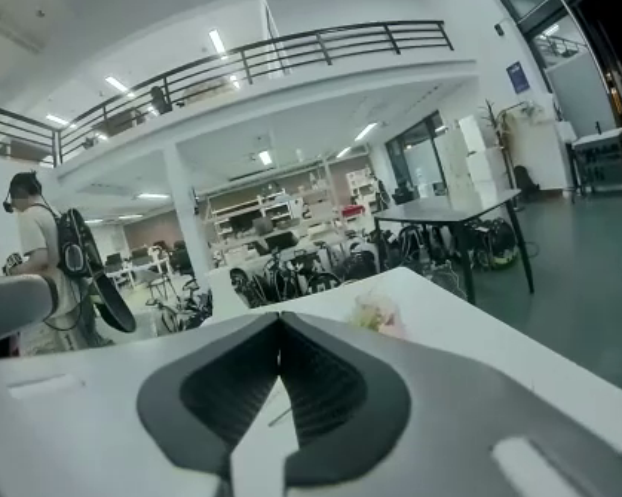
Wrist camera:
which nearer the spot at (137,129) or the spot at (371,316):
the spot at (371,316)
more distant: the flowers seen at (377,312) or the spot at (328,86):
the spot at (328,86)
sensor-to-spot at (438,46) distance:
2.79 meters
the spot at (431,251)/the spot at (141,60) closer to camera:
the spot at (431,251)
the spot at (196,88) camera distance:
2.60 meters
